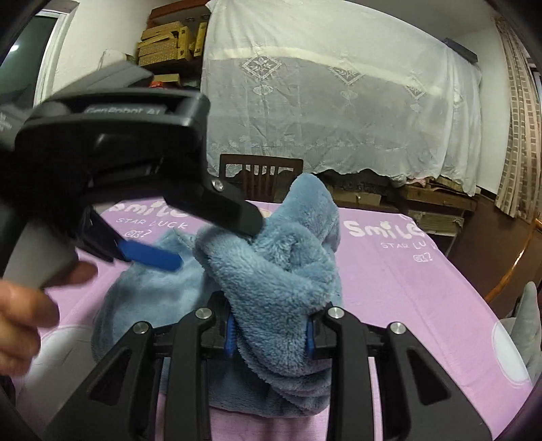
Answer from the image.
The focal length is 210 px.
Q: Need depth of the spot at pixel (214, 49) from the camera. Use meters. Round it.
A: 0.78 meters
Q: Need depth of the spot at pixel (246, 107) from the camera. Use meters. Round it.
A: 0.91 meters
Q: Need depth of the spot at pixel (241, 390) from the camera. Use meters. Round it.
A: 0.12 meters
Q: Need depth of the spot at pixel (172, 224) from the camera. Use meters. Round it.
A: 0.41 meters
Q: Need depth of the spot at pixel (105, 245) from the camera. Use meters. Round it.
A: 0.13 meters
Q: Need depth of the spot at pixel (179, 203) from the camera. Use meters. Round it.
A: 0.08 meters
